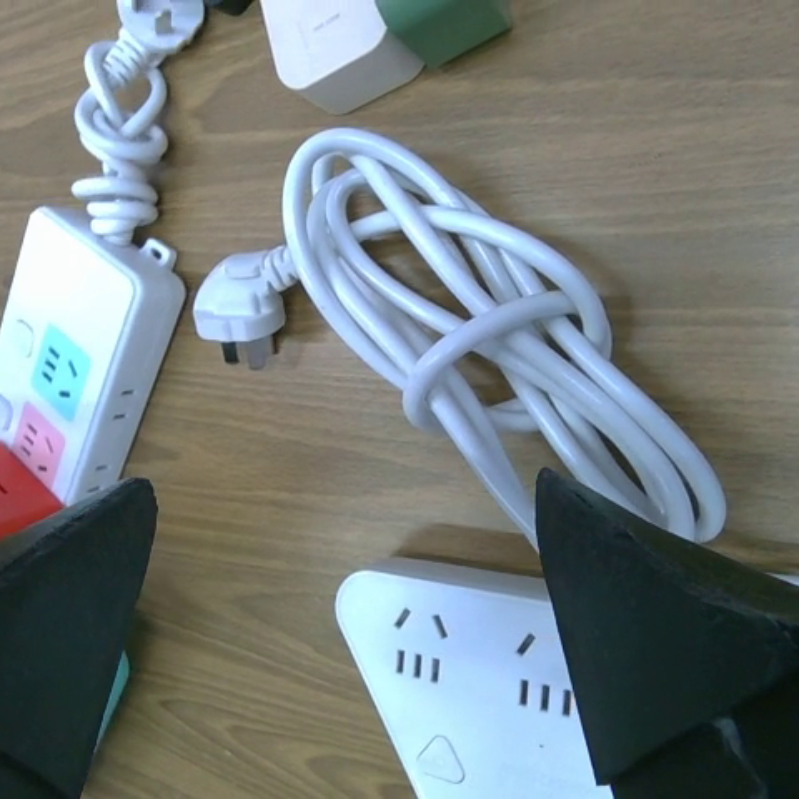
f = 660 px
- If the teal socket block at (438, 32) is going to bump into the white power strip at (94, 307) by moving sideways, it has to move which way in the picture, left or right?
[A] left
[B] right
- A
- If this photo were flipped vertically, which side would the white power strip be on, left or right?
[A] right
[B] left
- B
